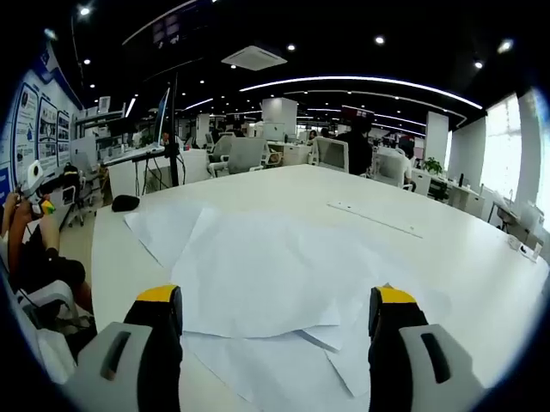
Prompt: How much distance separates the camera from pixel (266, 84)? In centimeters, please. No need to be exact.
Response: Roughly 407 centimeters.

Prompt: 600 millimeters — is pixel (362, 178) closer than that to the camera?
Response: No.

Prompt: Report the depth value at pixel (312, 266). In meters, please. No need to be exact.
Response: 0.26 meters, roughly.

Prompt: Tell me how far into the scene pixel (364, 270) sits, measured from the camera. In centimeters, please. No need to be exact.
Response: The camera is 24 centimeters from pixel (364, 270).

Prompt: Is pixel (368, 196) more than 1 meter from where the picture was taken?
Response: No.

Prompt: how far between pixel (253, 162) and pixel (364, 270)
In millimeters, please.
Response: Estimated: 2084 millimeters.

